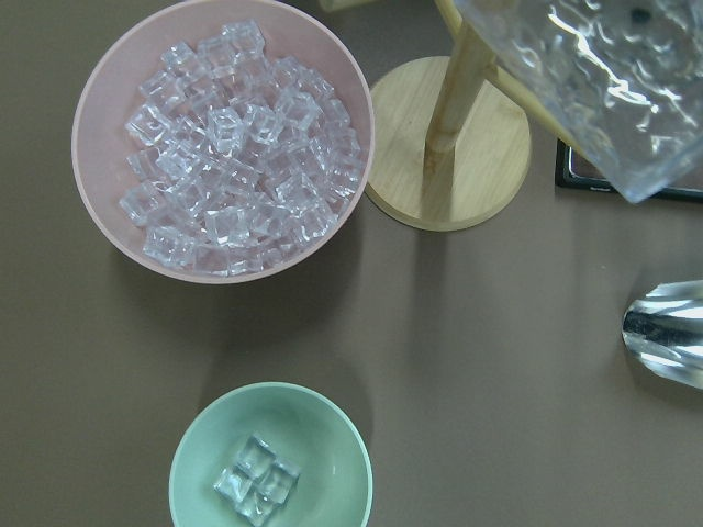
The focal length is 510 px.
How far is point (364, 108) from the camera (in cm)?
34.6
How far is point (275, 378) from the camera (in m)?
0.41
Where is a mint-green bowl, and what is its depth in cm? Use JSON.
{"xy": [299, 422], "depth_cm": 39.3}
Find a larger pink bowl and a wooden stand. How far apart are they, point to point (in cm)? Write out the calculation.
Larger pink bowl: pixel (101, 147), depth ≈ 35.3 cm
Wooden stand: pixel (450, 164), depth ≈ 41.7 cm
Offset in the image plane ≈ 25.5 cm
Depth offset = 41.7 - 35.3 = 6.4 cm
Distance = √(offset in the image plane² + depth offset²) = √(25.5² + 6.4²) = 26.3 cm
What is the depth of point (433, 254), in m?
0.42
